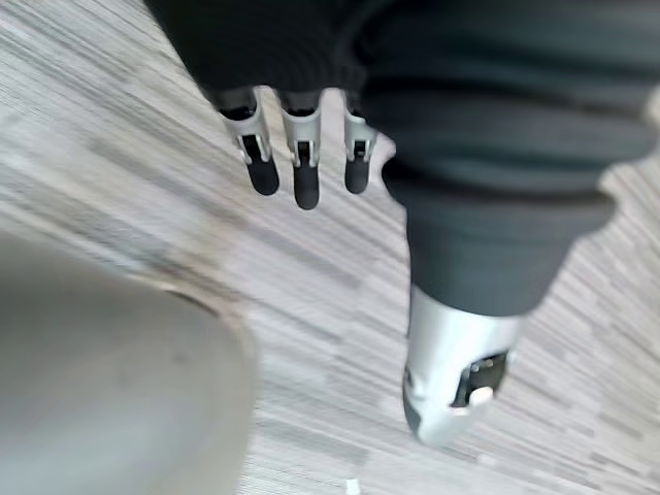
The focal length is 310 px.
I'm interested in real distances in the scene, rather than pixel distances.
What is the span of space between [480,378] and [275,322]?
1.699ft

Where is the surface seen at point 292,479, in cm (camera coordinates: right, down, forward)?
(-8.3, 39.4, 54.7)

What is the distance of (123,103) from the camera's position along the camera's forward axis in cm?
48.6

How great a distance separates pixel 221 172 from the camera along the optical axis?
0.54 metres

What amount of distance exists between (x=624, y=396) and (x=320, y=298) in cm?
114.9

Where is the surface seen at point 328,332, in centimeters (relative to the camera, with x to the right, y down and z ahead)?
(-2.2, 14.9, 60.1)

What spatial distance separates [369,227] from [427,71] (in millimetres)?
614

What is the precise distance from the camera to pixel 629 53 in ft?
0.14

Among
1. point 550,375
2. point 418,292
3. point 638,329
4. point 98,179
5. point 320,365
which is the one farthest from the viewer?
point 638,329

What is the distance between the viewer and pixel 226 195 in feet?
1.77

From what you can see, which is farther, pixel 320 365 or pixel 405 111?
pixel 320 365

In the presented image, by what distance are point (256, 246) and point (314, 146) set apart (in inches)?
16.10

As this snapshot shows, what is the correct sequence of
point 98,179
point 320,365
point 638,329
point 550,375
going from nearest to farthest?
point 98,179, point 320,365, point 550,375, point 638,329

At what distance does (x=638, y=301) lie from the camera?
3.707ft

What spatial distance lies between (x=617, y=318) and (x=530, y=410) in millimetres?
522

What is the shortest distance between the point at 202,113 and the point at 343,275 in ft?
1.27

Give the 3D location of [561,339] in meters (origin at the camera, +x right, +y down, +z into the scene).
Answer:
(0.652, 0.248, 0.915)

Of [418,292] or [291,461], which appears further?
[291,461]

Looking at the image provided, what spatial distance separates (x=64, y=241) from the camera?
0.44 metres

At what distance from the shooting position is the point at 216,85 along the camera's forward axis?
3.18 inches

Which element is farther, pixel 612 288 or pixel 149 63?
pixel 612 288

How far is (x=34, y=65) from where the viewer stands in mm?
442

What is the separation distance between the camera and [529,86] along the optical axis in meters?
0.05
